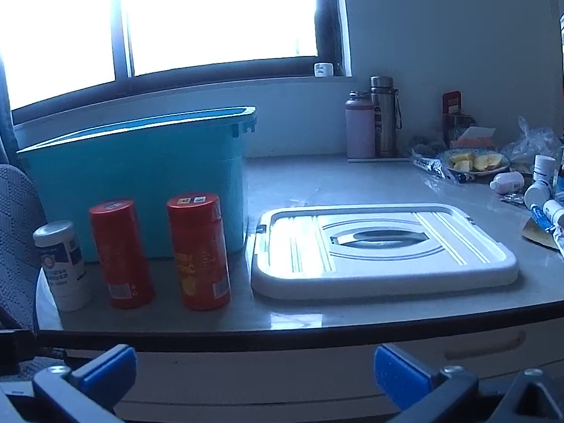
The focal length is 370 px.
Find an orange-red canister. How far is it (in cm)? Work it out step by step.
Position in the image: (198, 257)
Endpoints: (174, 255), (224, 248)
Size in pixels = √((224 - 174)² + (255 - 248)²) = 50 px
Real size ≈ 4.8 cm
Distance = focal length · real size / size in pixels = 370 · 4.8 / 50 = 35.5 cm
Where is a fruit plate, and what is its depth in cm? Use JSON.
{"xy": [473, 161], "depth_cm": 80.0}
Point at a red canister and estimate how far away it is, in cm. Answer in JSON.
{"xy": [121, 253], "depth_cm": 35.2}
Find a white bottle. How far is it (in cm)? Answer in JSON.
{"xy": [62, 265], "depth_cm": 35.3}
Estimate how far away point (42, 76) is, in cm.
109.4
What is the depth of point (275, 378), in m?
0.356
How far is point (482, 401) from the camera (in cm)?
7.3
